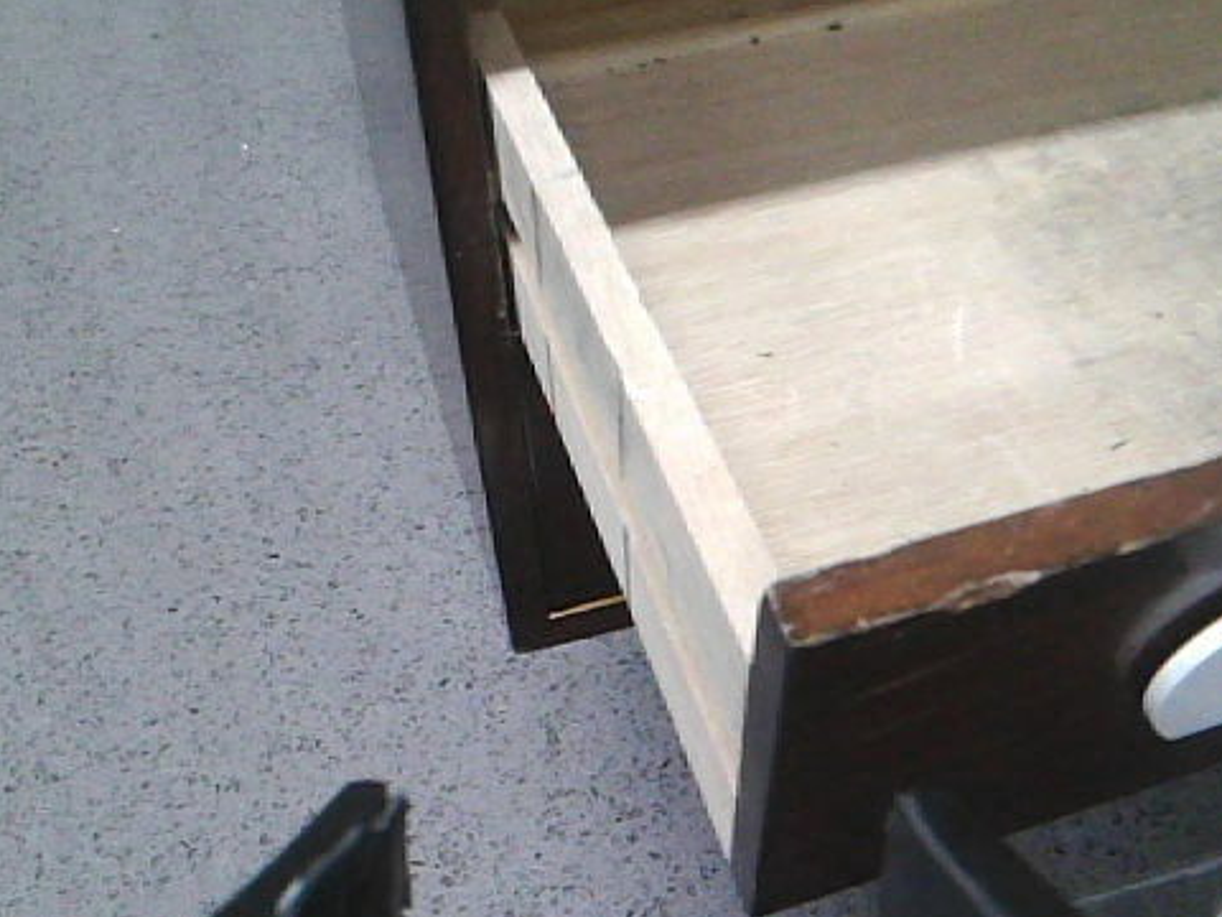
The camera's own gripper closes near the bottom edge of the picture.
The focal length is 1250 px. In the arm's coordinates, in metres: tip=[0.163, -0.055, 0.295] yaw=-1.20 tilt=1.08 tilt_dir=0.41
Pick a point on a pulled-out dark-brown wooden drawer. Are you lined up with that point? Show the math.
Pulled-out dark-brown wooden drawer: at (927, 340)
Going straight down, the gripper lands: below the picture
Error right in the picture ~ 0.059 m
Error up in the picture ~ 0.162 m
Picture right, in the arm's axes = (cos(yaw), sin(yaw)) = (cos(-1.20), sin(-1.20)) = (0.362, -0.932)
Picture up, in the arm's axes = (-sin(yaw), cos(yaw)) = (0.932, 0.362)
Move = error right * picture right + error up * picture up = 0.059 * (0.362, -0.932) + 0.162 * (0.932, 0.362) = (0.172, 0.004) m
Target = tip + move = (0.163, -0.055) + (0.172, 0.004) = (0.335, -0.051) m
Length of the move = sqrt(0.172**2 + 0.004**2) = 0.172 m
Lined up (within 0.02 m)? 0.172 >= 0.02, so no
